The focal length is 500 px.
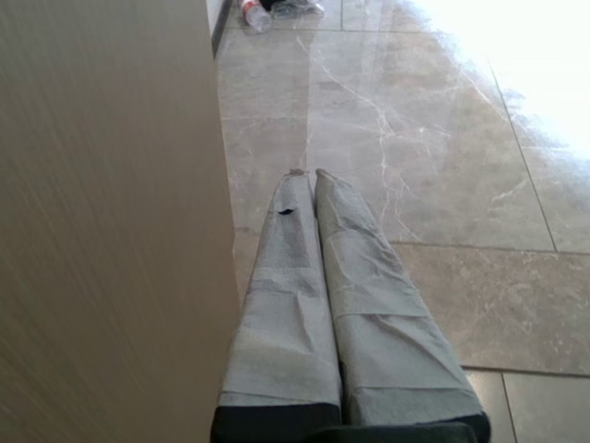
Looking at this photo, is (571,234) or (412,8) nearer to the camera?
(571,234)

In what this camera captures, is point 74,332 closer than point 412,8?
Yes

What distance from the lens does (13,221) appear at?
16.4 cm

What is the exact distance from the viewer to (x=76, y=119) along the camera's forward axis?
206mm

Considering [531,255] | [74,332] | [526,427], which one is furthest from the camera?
[531,255]

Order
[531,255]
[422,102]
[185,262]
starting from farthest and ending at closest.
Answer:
[422,102], [531,255], [185,262]

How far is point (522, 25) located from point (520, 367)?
1152 mm

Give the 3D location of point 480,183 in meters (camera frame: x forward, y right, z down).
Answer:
(1.090, 0.390, -0.080)

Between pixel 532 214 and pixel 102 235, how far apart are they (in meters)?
0.973

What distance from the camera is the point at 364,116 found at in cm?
124.2

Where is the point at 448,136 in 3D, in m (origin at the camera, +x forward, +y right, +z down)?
(1.192, 0.354, -0.197)

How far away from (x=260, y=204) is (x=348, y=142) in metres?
0.276

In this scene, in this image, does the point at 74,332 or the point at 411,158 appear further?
the point at 411,158

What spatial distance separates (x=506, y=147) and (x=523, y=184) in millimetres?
121

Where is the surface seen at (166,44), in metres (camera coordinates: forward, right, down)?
(0.334, -0.087, -0.119)

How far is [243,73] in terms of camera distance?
1367 mm

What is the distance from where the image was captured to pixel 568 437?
2.439ft

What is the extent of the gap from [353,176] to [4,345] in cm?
97.6

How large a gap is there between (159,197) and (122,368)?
113 mm

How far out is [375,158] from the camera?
1.140 meters

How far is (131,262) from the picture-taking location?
28.3cm

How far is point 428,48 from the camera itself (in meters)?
1.454

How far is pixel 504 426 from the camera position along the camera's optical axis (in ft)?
2.470
